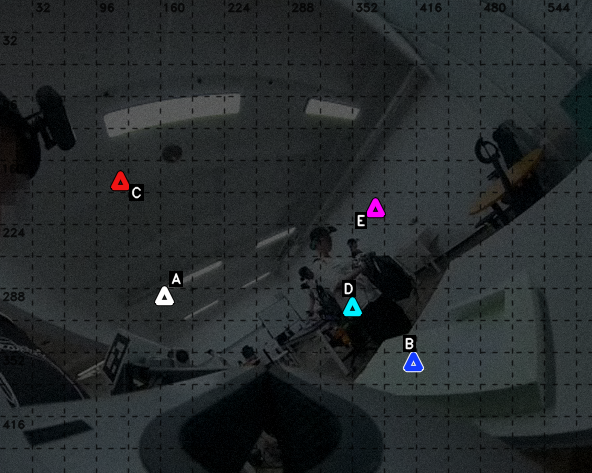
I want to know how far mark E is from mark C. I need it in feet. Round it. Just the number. 17
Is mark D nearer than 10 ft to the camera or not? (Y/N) Y
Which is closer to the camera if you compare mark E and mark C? mark C
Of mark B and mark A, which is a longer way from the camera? mark A
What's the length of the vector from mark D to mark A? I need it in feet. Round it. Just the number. 17
